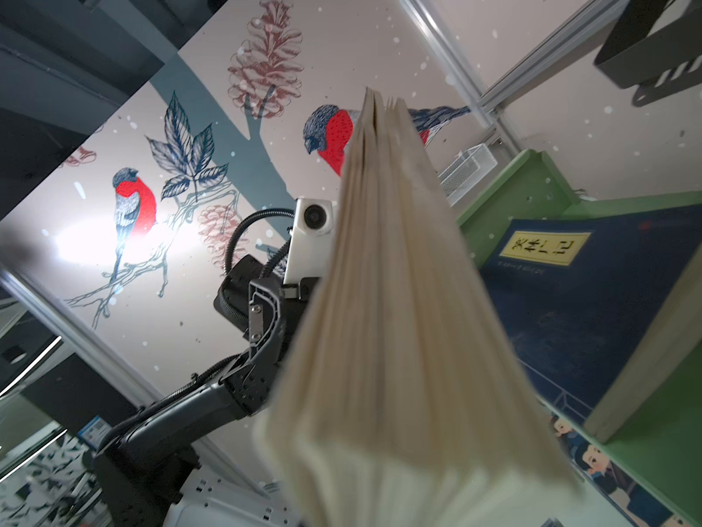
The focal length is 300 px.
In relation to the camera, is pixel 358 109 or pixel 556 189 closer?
pixel 556 189

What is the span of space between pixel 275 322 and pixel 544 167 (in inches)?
12.90

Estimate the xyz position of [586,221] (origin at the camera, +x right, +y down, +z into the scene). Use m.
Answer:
(0.189, -0.031, 0.224)

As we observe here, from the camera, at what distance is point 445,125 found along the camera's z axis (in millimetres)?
693

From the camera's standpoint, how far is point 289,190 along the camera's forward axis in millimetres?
709

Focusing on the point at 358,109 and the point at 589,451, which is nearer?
the point at 589,451

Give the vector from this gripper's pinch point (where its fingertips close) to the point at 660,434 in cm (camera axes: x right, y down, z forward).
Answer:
(14.0, 2.6, 3.5)

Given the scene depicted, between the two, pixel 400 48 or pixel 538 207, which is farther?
pixel 400 48

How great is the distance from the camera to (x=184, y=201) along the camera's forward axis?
2.313 ft

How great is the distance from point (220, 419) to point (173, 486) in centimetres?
33.7

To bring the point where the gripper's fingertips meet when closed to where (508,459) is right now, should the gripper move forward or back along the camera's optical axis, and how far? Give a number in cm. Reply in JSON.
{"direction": "back", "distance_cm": 5.1}

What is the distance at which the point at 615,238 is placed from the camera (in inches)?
7.41

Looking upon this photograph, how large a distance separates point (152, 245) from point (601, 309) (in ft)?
2.685

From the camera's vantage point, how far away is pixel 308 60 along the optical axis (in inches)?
26.45

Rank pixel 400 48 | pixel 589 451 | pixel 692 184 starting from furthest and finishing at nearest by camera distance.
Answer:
pixel 400 48, pixel 692 184, pixel 589 451

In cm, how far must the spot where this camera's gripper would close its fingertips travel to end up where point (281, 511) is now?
48.6

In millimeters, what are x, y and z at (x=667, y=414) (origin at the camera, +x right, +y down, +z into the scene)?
(153, 68, 133)

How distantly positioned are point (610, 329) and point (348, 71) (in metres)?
0.703

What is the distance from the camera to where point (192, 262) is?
2.371 feet

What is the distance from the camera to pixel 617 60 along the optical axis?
24.9 cm

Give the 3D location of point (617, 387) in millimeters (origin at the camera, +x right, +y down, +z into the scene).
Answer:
(133, 58, 140)

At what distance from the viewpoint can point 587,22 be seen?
0.365 meters

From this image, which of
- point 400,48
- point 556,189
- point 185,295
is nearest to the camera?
point 556,189

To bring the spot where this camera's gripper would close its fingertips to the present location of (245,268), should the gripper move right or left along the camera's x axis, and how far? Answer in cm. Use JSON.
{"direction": "left", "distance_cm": 12.4}

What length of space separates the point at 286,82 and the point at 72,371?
0.832 meters

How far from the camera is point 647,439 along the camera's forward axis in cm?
13.2

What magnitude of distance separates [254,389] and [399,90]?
653 millimetres
